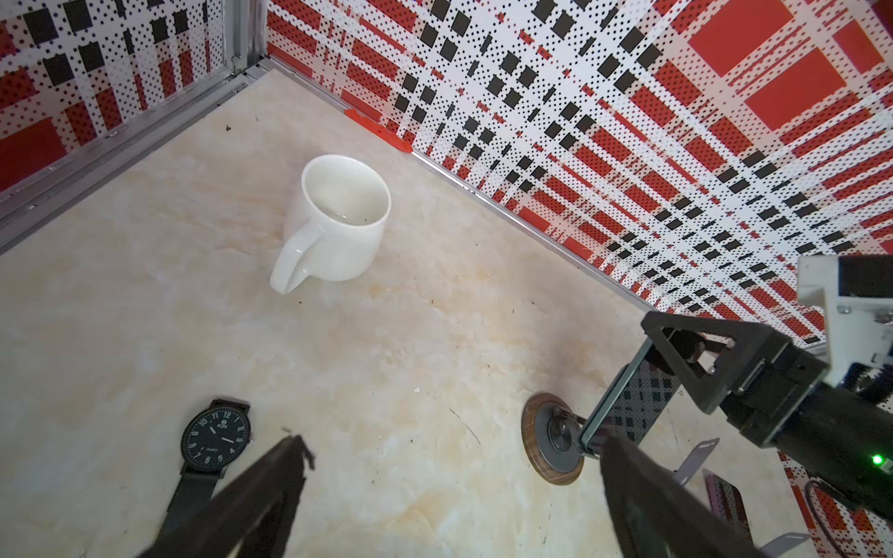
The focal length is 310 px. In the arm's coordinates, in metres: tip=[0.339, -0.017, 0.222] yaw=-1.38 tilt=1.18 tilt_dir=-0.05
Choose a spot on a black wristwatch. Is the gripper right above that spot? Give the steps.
Black wristwatch: pixel (215, 438)
Spot straight below the gripper: (316, 497)
Error right in the picture ≈ -0.078 m
Error up in the picture ≈ 0.030 m
Picture right, in the arm's axes = (cos(yaw), sin(yaw)) = (cos(-1.38), sin(-1.38)) = (0.190, -0.982)
Picture up, in the arm's axes = (-sin(yaw), cos(yaw)) = (0.982, 0.190)
Move = error right × picture right + error up × picture up = -0.078 × (0.190, -0.982) + 0.030 × (0.982, 0.190) = (0.015, 0.082) m
Target = tip + move = (0.339, -0.017) + (0.015, 0.082) = (0.354, 0.065) m
Distance to move = √(0.015² + 0.082²) = 0.083 m
Lined up (within 0.02 m)? 0.083 ≥ 0.02, so no
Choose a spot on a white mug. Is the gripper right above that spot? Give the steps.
White mug: pixel (317, 233)
Spot straight below the gripper: (316, 497)
Error right in the picture ≈ -0.055 m
Error up in the picture ≈ 0.167 m
Picture right, in the arm's axes = (cos(yaw), sin(yaw)) = (cos(-1.38), sin(-1.38)) = (0.190, -0.982)
Picture up, in the arm's axes = (-sin(yaw), cos(yaw)) = (0.982, 0.190)
Move = error right × picture right + error up × picture up = -0.055 × (0.190, -0.982) + 0.167 × (0.982, 0.190) = (0.154, 0.086) m
Target = tip + move = (0.339, -0.017) + (0.154, 0.086) = (0.493, 0.069) m
Distance to move = √(0.154² + 0.086²) = 0.176 m
Lined up (within 0.02 m)? 0.176 ≥ 0.02, so no
